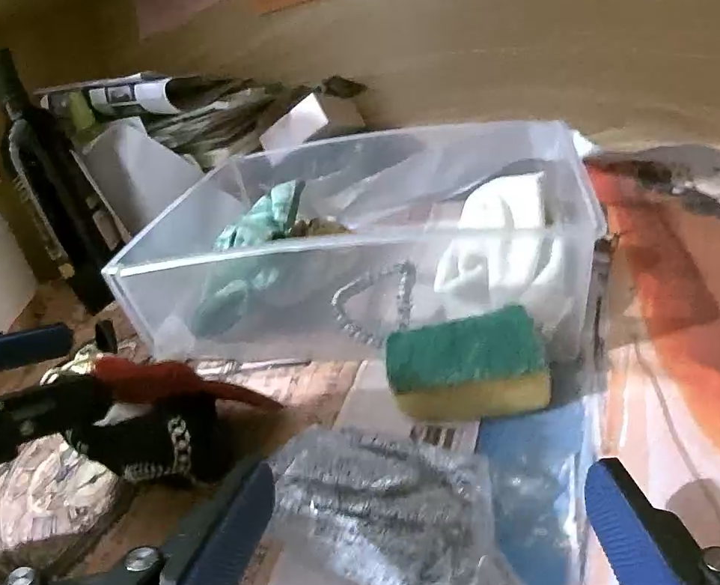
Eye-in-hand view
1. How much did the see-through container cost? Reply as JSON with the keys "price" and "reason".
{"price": null, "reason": "The photo does not show what the container cost."}
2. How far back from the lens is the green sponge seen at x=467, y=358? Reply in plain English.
About 175 mm.
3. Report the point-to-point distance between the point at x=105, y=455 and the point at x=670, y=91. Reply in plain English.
About 449 mm apart.
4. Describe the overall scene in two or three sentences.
A clear plastic bin holding some cloth items sits on a cluttered surface, with a two-tone sponge and a crinkly transparent package in front of it. A dark bottle and a pile of papers are behind it on the left, and blue-padded gripper fingers reach in from the bottom of the view.
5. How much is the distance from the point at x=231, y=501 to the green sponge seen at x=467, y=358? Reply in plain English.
~113 mm
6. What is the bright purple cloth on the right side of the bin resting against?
The cloth on the right side of the bin is white, not purple, and it appears to rest against the bin's wall.
